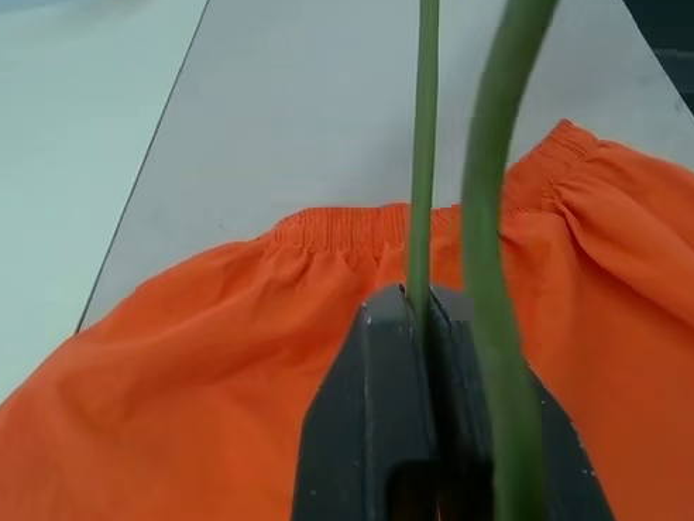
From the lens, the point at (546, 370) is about 24.5 cm away.
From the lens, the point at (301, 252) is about 29.2 cm away.
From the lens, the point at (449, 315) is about 7.6 cm away.
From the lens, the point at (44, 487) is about 24.1 cm away.
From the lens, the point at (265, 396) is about 25.2 cm away.
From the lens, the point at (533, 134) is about 37.9 cm away.
